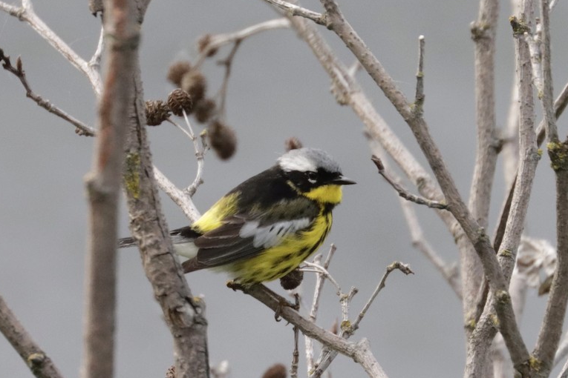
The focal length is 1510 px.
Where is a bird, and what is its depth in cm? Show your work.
Pixel: (265, 221)
Endpoints: (183, 267), (343, 176)
Apparent size = sqrt((343 - 183)^2 + (267 - 176)^2) = 184 px
Actual size ≈ 7.8 cm
Depth = focal length * actual size / apparent size = 1510 * 7.8 / 184 = 64.0 cm
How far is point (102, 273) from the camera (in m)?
0.32
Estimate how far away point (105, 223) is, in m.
0.32
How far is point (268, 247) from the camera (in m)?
0.62
